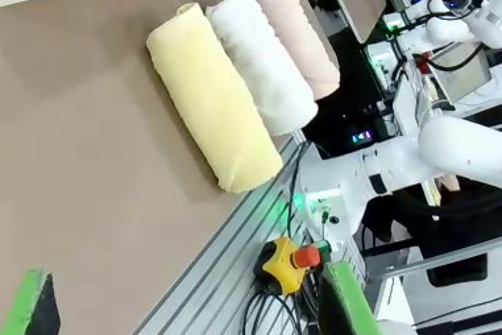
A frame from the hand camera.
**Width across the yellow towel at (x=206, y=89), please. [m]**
Maybe 0.080 metres.

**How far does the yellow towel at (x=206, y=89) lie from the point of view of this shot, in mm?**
That's 518 millimetres.

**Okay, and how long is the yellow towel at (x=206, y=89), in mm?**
I make the yellow towel at (x=206, y=89) about 207 millimetres.

